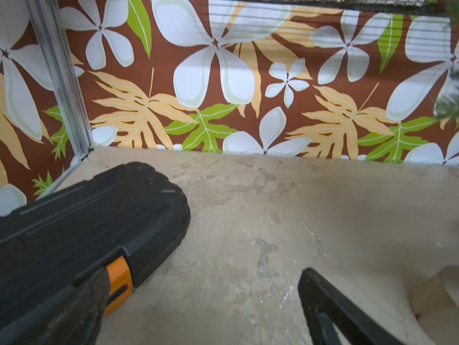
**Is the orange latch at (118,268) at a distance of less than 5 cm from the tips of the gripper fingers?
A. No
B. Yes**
A

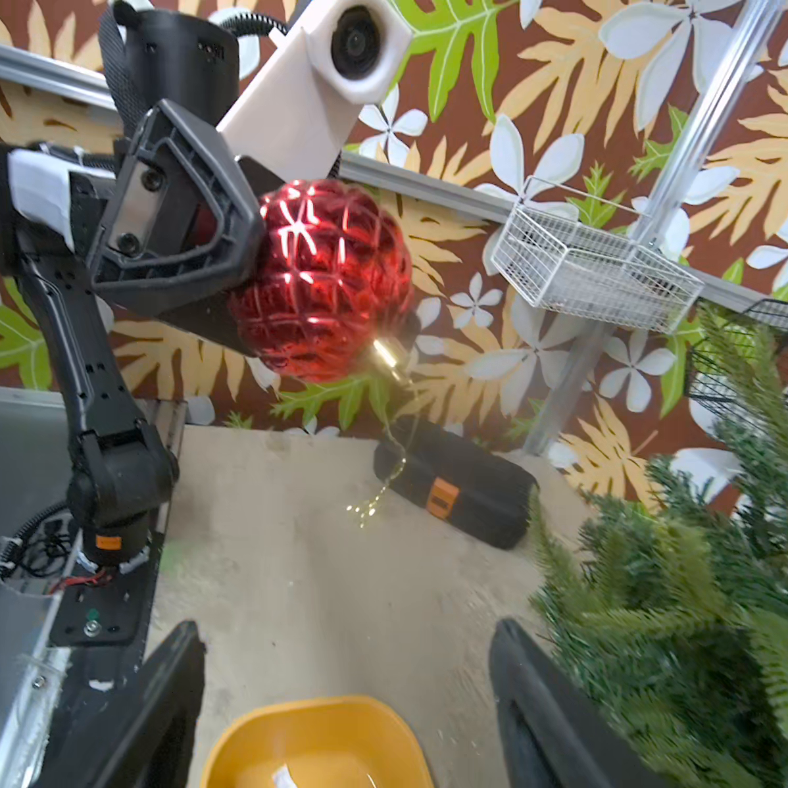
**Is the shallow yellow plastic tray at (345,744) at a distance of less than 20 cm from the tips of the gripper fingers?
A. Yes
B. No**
B

